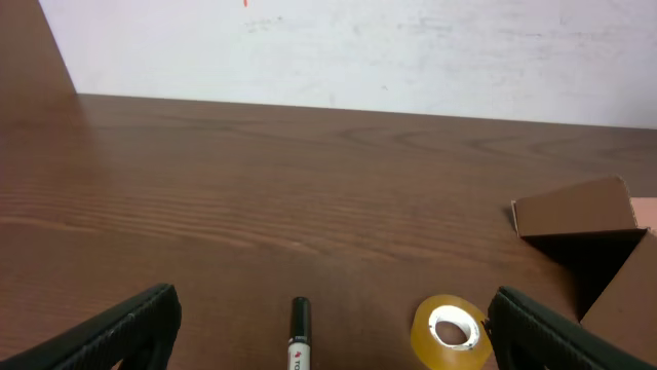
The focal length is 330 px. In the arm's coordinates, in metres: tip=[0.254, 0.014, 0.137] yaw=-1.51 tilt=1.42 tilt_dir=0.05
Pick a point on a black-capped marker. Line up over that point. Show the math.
Black-capped marker: pixel (300, 322)
Where the gripper would land: below the image
Offset right in the image ≈ -0.017 m
Offset up in the image ≈ 0.084 m
Image right, in the arm's axes = (cos(yaw), sin(yaw)) = (cos(-1.51), sin(-1.51)) = (0.061, -0.998)
Image up, in the arm's axes = (-sin(yaw), cos(yaw)) = (0.998, 0.061)
Move = offset right · image right + offset up · image up = -0.017 · (0.061, -0.998) + 0.084 · (0.998, 0.061) = (0.083, 0.022) m
New position = tip + move = (0.254, 0.014) + (0.083, 0.022) = (0.337, 0.036) m
Length of the move = √(0.083² + 0.022²) = 0.086 m
Lined up before moving (within 0.02 m)? 0.086 ≥ 0.02, so no
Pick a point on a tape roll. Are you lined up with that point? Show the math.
Tape roll: pixel (466, 353)
Where the gripper would land: below the image
Offset right in the image ≈ 0.096 m
Offset up in the image ≈ 0.059 m
Image right, in the arm's axes = (cos(yaw), sin(yaw)) = (cos(-1.51), sin(-1.51)) = (0.061, -0.998)
Image up, in the arm's axes = (-sin(yaw), cos(yaw)) = (0.998, 0.061)
Move = offset right · image right + offset up · image up = 0.096 · (0.061, -0.998) + 0.059 · (0.998, 0.061) = (0.065, -0.092) m
New position = tip + move = (0.254, 0.014) + (0.065, -0.092) = (0.319, -0.078) m
Length of the move = √(0.065² + (-0.092)²) = 0.113 m
Lined up (within 0.02 m)? 0.113 ≥ 0.02, so no
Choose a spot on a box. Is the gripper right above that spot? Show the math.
Box: pixel (582, 221)
Where the gripper would land: below the image
Offset right in the image ≈ 0.201 m
Offset up in the image ≈ 0.137 m
Image right, in the arm's axes = (cos(yaw), sin(yaw)) = (cos(-1.51), sin(-1.51)) = (0.061, -0.998)
Image up, in the arm's axes = (-sin(yaw), cos(yaw)) = (0.998, 0.061)
Move = offset right · image right + offset up · image up = 0.201 · (0.061, -0.998) + 0.137 · (0.998, 0.061) = (0.149, -0.192) m
New position = tip + move = (0.254, 0.014) + (0.149, -0.192) = (0.403, -0.178) m
Length of the move = √(0.149² + (-0.192)²) = 0.243 m
Lined up (within 0.02 m)? 0.243 ≥ 0.02, so no
